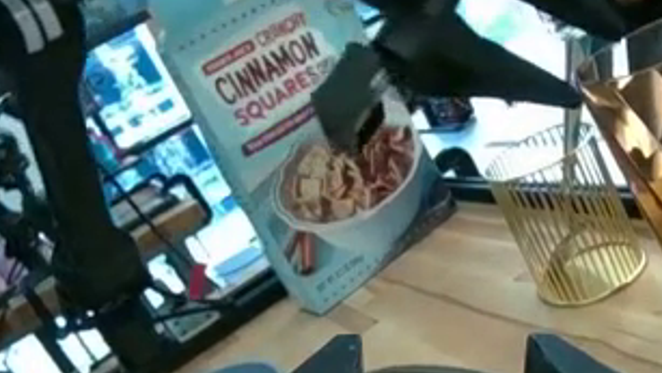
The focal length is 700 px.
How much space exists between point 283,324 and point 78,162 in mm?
239

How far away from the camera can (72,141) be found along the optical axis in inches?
24.81

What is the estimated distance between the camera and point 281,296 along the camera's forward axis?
78.2cm

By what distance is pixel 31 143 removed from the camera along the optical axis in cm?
61.4

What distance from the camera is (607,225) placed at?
18.46 inches

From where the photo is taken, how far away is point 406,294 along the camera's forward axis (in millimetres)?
606

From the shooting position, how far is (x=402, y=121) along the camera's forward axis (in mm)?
703

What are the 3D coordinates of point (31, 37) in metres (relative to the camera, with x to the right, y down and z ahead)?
(-0.221, -0.109, 0.552)

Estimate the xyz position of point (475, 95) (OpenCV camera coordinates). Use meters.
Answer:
(0.068, -0.042, 0.327)

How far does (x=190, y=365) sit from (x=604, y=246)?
44.5 cm

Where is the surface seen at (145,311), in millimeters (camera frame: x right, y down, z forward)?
(-190, 131, 734)

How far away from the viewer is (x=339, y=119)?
30.2cm

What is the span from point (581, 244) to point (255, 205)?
12.10 inches

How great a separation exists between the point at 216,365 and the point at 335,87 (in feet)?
1.50

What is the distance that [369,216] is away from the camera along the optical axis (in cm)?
69.2

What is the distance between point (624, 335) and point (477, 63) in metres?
0.20

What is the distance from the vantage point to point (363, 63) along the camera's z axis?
303 mm

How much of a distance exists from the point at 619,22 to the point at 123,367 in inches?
24.14
